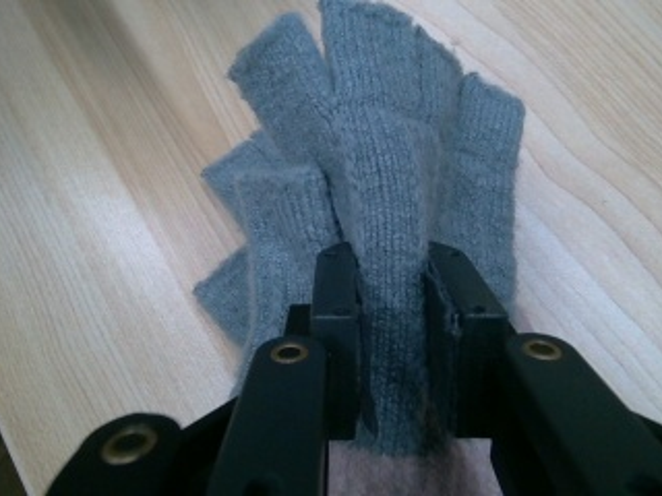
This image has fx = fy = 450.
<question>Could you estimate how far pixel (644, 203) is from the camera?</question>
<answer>around 17.0 cm</answer>
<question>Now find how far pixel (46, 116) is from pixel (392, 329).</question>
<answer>around 18.6 cm</answer>
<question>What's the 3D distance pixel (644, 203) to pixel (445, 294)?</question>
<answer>around 13.8 cm</answer>
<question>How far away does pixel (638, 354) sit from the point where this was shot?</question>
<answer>around 15.8 cm</answer>
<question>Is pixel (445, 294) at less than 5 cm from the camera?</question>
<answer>no</answer>
